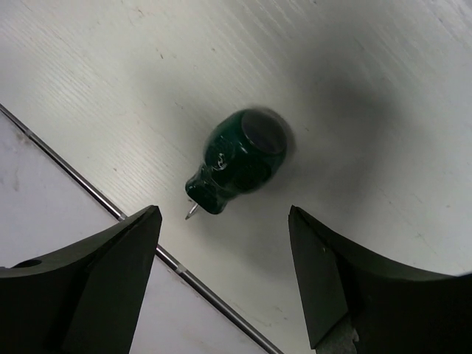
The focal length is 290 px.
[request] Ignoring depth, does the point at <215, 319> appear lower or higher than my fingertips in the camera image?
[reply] lower
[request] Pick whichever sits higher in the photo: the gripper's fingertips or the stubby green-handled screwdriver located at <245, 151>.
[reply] the stubby green-handled screwdriver located at <245, 151>
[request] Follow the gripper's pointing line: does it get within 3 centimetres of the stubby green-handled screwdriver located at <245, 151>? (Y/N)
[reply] N
